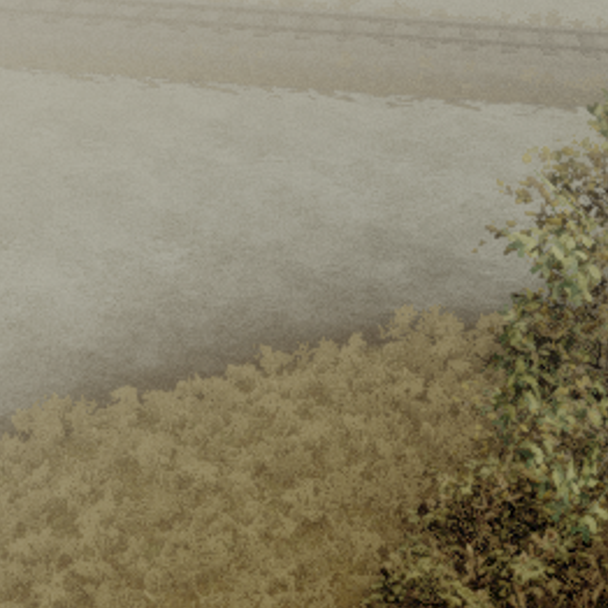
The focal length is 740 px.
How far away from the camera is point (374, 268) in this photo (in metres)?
17.2

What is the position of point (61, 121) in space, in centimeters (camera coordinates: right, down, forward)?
(-689, -530, 2360)

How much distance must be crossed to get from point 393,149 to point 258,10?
9.40 metres

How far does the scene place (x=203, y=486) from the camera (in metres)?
12.5

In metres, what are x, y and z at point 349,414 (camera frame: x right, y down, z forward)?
(0.87, 1.95, 12.95)

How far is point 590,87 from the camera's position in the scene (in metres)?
23.6

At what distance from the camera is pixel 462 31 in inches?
1041

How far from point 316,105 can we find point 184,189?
6083 millimetres

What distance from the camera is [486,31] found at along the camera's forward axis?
26595 mm

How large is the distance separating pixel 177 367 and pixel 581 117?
15.9 metres

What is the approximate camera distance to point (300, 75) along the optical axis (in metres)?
24.9

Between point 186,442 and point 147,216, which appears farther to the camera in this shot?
point 147,216

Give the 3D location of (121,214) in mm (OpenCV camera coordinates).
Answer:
(-4319, -2163, 19482)

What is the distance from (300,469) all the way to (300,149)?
457 inches

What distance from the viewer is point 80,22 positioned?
2729 cm

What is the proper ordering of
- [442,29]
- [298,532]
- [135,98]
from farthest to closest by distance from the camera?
1. [442,29]
2. [135,98]
3. [298,532]

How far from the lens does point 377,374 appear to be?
1381 cm

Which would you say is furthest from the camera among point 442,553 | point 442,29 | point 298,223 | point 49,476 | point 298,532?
point 442,29

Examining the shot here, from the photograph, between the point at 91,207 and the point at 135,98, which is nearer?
the point at 91,207

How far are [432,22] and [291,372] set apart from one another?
17.4 metres

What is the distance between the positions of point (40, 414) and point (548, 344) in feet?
29.0

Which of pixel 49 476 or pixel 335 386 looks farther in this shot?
pixel 335 386

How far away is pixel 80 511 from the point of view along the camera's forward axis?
481 inches
